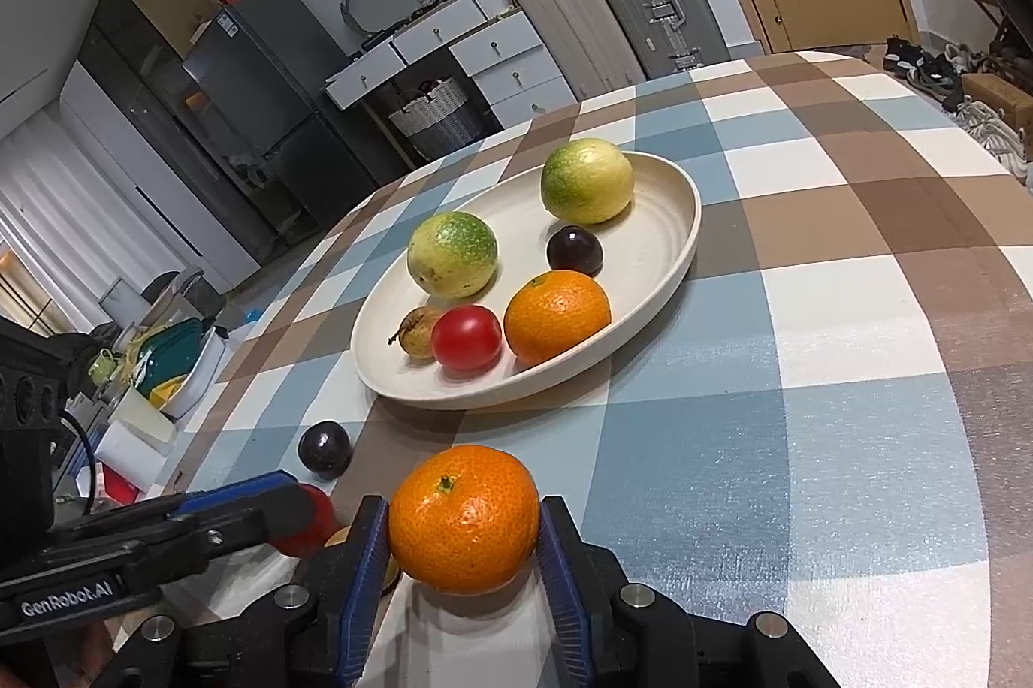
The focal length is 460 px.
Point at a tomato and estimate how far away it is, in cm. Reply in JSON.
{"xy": [467, 339], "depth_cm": 19.7}
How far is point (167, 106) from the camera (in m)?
2.029
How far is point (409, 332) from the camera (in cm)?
22.6
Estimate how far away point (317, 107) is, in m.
1.826
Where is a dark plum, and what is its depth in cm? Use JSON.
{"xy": [575, 248], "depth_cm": 20.2}
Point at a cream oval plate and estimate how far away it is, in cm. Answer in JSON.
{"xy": [650, 241], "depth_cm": 20.4}
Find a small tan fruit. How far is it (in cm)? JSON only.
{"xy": [412, 333], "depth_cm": 22.6}
